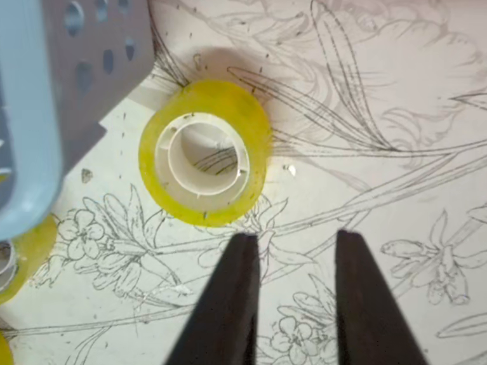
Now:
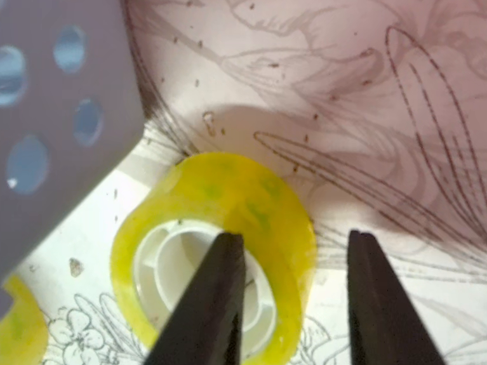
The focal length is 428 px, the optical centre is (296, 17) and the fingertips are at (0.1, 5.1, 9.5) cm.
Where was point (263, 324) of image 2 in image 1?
[233, 180]
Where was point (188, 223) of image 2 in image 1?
[196, 115]
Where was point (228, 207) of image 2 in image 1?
[222, 105]
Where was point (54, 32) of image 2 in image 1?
out of view
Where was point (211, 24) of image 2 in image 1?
out of view
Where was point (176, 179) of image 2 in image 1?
[180, 95]
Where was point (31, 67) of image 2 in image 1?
[110, 5]
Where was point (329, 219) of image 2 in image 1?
[273, 123]
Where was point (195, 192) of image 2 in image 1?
[199, 97]
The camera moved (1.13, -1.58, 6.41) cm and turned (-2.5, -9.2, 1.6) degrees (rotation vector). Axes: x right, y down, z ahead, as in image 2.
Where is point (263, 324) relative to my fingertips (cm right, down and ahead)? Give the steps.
Same point in image 1: (233, 180)
Lens distortion: small
With the camera's turn undone = (233, 180) rotated by (2.5, 9.2, -1.6) degrees = (307, 158)
Disparity in y = 158 - 324 = -166 px
Pixels from centre = 158 - 17 = 141 px
Depth = (focal length * move down - pixels from centre * move ahead) / disparity = (428 * (-1.58) - 141 * 6.41) / (-166) = (-676.24 - 903.81) / (-166) = -1580.05 / (-166) = 9.5 cm
Right of the camera ~ -0.7 cm
Down from the camera ~ 6.4 cm
Offset = (right, down, depth) - fingertips = (-0.7, 6.4, 9.5) - (0.1, 5.1, 9.5) = (-0.8, 1.3, 0.0) cm
Between the fingers? maybe
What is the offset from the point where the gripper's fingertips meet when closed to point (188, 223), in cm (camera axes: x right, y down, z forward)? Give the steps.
Same point in image 1: (196, 115)
Lens distortion: small
With the camera's turn undone = (196, 115) rotated by (2.5, 9.2, -1.6) degrees = (269, 95)
Disparity in y = 95 - 223 = -128 px
Pixels from centre = 95 - 17 = 78 px
Depth = (focal length * move down - pixels from centre * move ahead) / disparity = (428 * (-1.58) - 78 * 6.41) / (-128) = (-676.24 - 499.98) / (-128) = -1176.22 / (-128) = 9.2 cm
Right of the camera ~ -2.3 cm
Down from the camera ~ 4.1 cm
Offset = (right, down, depth) - fingertips = (-2.3, 4.1, 9.2) - (0.1, 5.1, 9.5) = (-2.4, -1.0, -0.3) cm
Between the fingers? maybe
